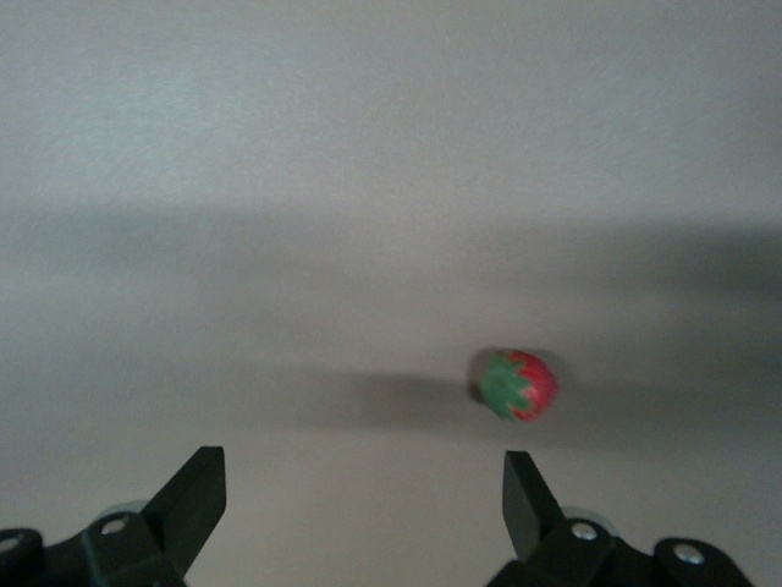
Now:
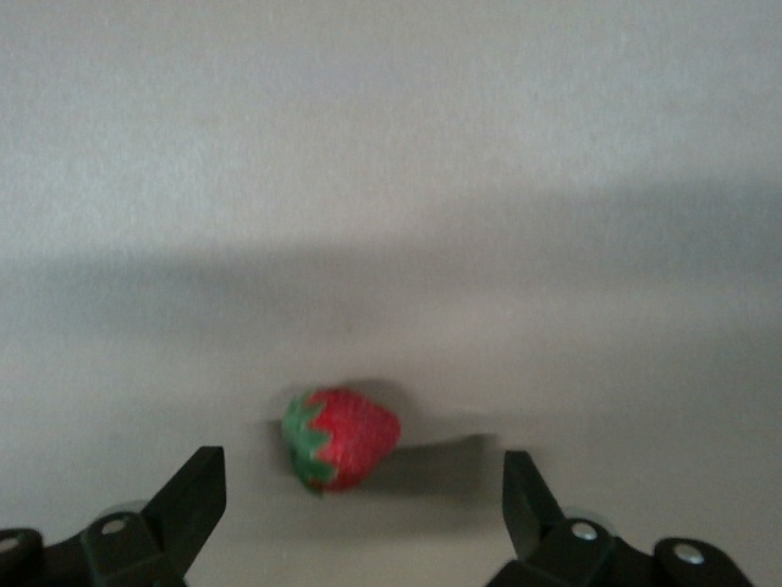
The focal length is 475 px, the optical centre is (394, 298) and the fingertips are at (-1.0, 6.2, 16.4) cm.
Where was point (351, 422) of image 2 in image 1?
[542, 376]
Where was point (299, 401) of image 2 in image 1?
[502, 357]
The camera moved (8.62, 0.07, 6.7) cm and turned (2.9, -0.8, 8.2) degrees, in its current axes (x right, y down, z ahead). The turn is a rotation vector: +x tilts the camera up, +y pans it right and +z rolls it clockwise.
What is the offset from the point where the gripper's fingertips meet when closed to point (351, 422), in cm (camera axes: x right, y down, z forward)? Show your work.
Same point in image 1: (542, 376)
Lens distortion: small
Corrected for the turn = (542, 376) rotated by (-2.9, 0.8, -8.2) degrees = (562, 378)
Disparity in x = 562 - 351 = 211 px
Pixels from centre = 562 - 394 = 168 px
Depth = (focal length × move right - pixels from centre × move ahead) / disparity = (475 × 8.62 - 168 × 6.7) / 211 = (4094.5 - 1125.6) / 211 = 2968.9 / 211 = 14.1 cm
Right of the camera = (x - centre x) × depth / focal length = (351 - 394) × 14.1 / 475 = -1.3 cm
Down from the camera = (y - centre y) × depth / focal length = (422 - 298) × 14.1 / 475 = 3.7 cm
Offset = (right, down, depth) - fingertips = (-1.3, 3.7, 14.1) - (-1.0, 6.2, 16.4) = (-0.3, -2.5, -2.3) cm
Between the fingers? no
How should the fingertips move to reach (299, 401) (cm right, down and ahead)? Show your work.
Same point in image 1: (502, 357)
Lens distortion: small
Corrected for the turn = (502, 357) rotated by (-2.9, 0.8, -8.2) degrees = (519, 365)
Disparity in x = 519 - 299 = 220 px
Pixels from centre = 519 - 394 = 125 px
Depth = (focal length × move right - pixels from centre × move ahead) / disparity = (475 × 8.62 - 125 × 6.7) / 220 = (4094.5 - 837.5) / 220 = 3257 / 220 = 14.8 cm
Right of the camera = (x - centre x) × depth / focal length = (299 - 394) × 14.8 / 475 = -3.0 cm
Down from the camera = (y - centre y) × depth / focal length = (401 - 298) × 14.8 / 475 = 3.2 cm
Offset = (right, down, depth) - fingertips = (-3.0, 3.2, 14.8) - (-1.0, 6.2, 16.4) = (-2.0, -3.0, -1.6) cm
Between the fingers? no
